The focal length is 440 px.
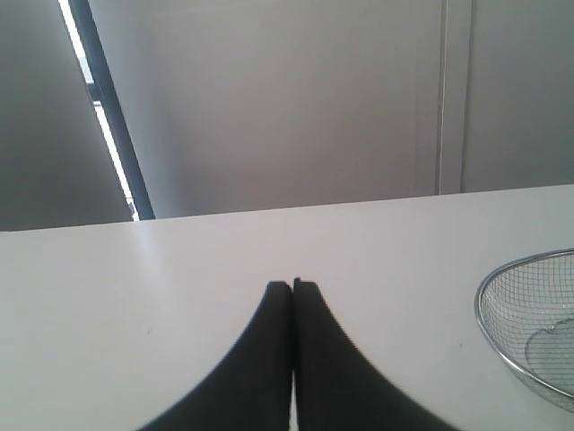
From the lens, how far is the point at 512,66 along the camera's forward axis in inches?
37.24

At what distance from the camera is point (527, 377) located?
36.6 cm

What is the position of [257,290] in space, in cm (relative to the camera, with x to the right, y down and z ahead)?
(-3.7, 12.8, 59.5)

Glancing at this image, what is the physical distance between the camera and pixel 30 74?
3.091 ft

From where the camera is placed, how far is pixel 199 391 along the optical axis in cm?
7.0

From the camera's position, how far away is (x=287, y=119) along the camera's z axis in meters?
1.019

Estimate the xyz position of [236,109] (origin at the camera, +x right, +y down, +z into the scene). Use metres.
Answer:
(-0.113, -0.198, 1.014)

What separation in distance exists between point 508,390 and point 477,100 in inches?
28.30

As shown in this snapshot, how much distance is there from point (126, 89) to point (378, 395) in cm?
104.1

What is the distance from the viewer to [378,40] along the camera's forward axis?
36.97 inches

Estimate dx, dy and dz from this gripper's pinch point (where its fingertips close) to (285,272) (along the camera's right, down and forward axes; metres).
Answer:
(-0.002, 0.077, 0.505)

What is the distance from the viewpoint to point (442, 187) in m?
1.075

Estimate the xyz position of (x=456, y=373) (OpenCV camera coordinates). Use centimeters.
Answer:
(16.8, 17.6, 44.0)

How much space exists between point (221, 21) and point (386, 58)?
358mm

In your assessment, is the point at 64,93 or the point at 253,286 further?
the point at 64,93

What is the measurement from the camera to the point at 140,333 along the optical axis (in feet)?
1.789

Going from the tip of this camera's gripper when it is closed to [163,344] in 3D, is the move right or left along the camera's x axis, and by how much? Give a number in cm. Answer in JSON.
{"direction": "left", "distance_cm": 14.5}

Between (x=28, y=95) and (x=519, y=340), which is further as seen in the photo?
(x=28, y=95)

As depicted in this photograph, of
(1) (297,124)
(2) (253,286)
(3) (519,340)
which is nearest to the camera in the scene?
(3) (519,340)

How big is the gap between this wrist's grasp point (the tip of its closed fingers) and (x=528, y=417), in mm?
379

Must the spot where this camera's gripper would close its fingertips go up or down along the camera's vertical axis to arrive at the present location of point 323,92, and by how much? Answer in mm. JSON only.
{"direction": "up", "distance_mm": 263}

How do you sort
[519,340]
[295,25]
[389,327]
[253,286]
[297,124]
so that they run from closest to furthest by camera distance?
[519,340] < [389,327] < [253,286] < [295,25] < [297,124]

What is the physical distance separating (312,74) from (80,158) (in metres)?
0.561

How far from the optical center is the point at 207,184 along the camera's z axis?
109.8 cm

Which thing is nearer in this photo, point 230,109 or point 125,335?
point 125,335

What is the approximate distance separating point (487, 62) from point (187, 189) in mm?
740

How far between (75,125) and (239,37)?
410 mm
